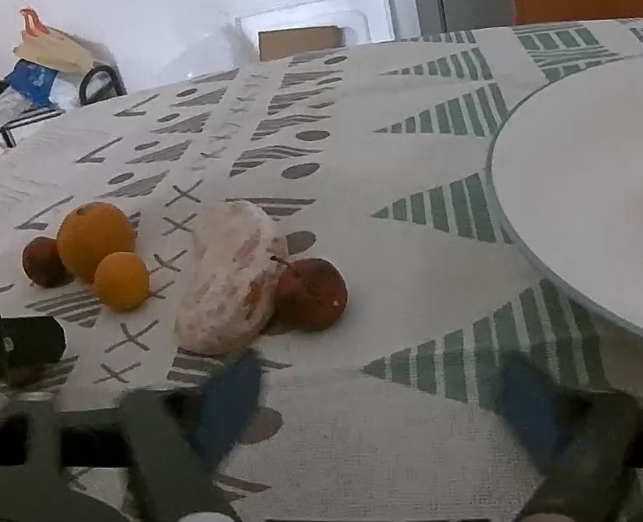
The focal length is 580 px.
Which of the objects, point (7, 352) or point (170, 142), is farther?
point (170, 142)

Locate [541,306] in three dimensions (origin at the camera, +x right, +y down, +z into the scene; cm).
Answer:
(7.3, 1.6, 18.5)

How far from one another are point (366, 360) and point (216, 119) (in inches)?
10.30

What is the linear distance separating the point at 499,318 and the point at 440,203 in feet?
0.246

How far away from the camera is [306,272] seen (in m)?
0.204

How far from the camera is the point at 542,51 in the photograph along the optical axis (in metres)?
0.363

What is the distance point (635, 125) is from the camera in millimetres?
225

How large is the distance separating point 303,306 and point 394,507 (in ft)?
0.260

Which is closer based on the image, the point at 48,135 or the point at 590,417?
the point at 590,417

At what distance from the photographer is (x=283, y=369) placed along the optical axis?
196mm

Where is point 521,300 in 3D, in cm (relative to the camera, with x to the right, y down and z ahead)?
(6.7, 1.4, 19.0)

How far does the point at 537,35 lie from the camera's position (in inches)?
15.43

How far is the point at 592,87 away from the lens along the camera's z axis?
9.17 inches

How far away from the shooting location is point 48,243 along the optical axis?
0.275m

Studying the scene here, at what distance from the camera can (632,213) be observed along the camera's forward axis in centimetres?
19.9

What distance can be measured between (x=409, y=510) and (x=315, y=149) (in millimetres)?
213

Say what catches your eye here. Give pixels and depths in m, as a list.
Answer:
- white plate (597, 143): 0.220 m

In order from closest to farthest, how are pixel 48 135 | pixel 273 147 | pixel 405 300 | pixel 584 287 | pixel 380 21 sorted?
pixel 584 287 < pixel 405 300 < pixel 273 147 < pixel 48 135 < pixel 380 21
